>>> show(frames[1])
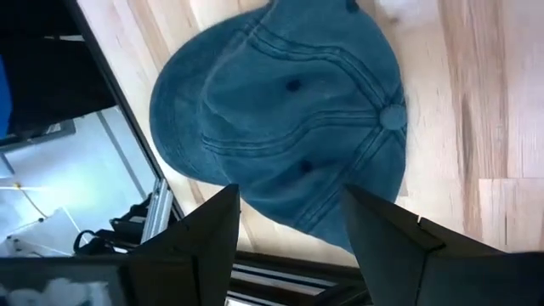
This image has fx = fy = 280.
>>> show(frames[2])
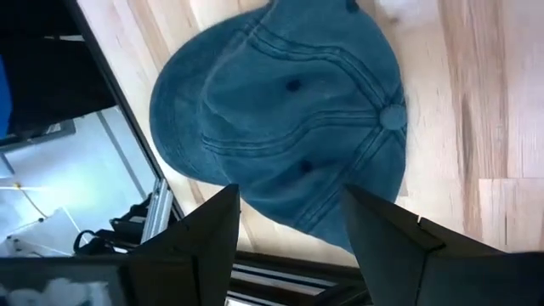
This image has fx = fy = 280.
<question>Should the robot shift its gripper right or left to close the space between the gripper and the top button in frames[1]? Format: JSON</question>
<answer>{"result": "right"}</answer>
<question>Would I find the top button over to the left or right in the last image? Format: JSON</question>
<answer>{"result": "right"}</answer>
